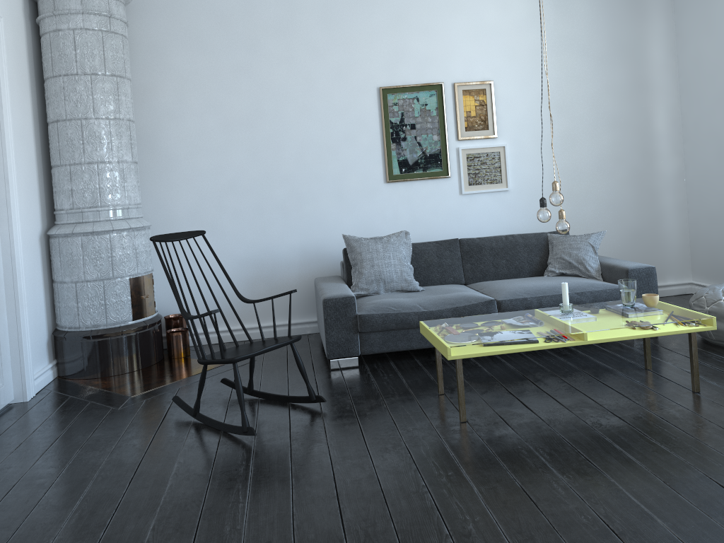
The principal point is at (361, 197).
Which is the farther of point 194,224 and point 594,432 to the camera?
point 194,224

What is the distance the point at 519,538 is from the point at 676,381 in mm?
1820

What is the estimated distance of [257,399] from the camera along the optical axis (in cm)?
363

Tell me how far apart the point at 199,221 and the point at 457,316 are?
2267 mm

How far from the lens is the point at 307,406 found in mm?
3449

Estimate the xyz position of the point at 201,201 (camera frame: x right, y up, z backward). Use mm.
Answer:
(-1315, -32, -5111)

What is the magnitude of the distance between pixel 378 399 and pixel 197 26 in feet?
10.9

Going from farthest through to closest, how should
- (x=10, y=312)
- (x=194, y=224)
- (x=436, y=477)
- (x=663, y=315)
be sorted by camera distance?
(x=663, y=315) > (x=194, y=224) > (x=10, y=312) > (x=436, y=477)

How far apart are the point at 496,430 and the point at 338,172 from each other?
9.17 ft

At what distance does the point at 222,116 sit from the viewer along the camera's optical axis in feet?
16.8

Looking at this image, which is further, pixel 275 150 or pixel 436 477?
pixel 275 150

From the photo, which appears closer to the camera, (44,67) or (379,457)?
(379,457)

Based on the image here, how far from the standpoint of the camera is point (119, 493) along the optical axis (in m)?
2.58

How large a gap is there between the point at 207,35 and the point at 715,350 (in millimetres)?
4343

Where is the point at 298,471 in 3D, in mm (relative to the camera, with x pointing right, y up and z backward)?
(-270, -1172, -2656)

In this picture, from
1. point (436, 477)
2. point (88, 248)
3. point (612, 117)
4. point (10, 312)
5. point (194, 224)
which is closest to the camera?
point (436, 477)

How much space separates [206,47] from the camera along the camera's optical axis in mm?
5111

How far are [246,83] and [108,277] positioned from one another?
1881 mm

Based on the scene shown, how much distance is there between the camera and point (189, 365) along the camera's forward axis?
4.50 m

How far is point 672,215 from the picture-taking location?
565 centimetres

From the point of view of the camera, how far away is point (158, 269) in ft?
16.6

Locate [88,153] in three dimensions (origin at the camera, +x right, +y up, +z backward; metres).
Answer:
(-1.94, 0.31, -4.40)

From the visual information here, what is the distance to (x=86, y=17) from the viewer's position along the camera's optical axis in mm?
4407
